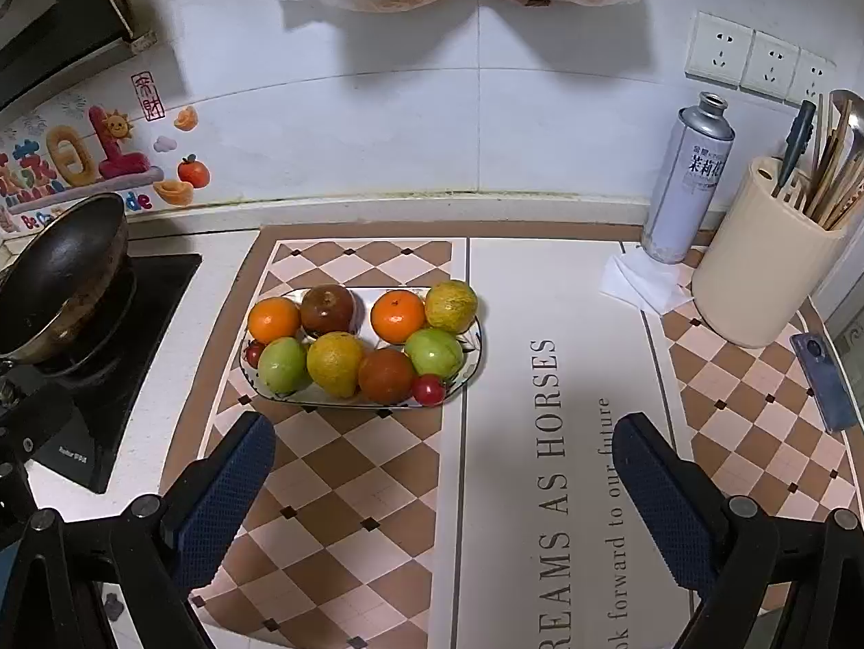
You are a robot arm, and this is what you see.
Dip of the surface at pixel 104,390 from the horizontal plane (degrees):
2
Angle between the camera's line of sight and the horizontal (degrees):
53
